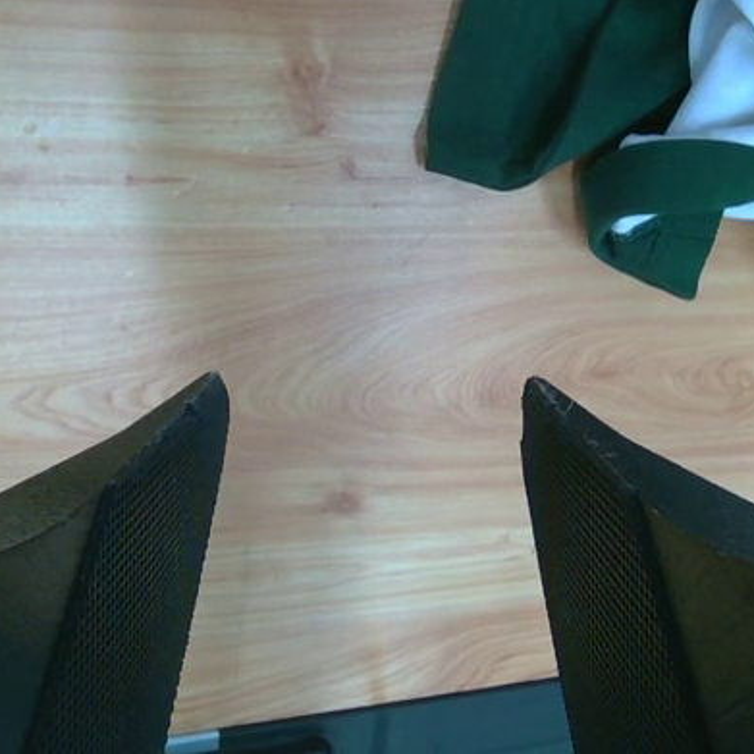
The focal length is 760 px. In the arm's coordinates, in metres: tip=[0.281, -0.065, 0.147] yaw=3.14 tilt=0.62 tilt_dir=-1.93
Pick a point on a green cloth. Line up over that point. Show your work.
Green cloth: pixel (564, 60)
Going straight down, the gripper lands at: (284, 249)
Error right in the image ≈ 0.105 m
Error up in the image ≈ 0.068 m
Image right, in the arm's axes = (cos(yaw), sin(yaw)) = (cos(3.14), sin(3.14)) = (-1.000, 0.002)
Image up, in the arm's axes = (-sin(yaw), cos(yaw)) = (-0.002, -1.000)
Move = error right × image right + error up × image up = 0.105 × (-1.000, 0.002) + 0.068 × (-0.002, -1.000) = (-0.105, -0.068) m
Goal = tip + move = (0.281, -0.065) + (-0.105, -0.068) = (0.176, -0.133) m
Distance to move = √((-0.105)² + (-0.068)²) = 0.125 m
Lined up already (within 0.02 m)? 0.125 ≥ 0.02, so no
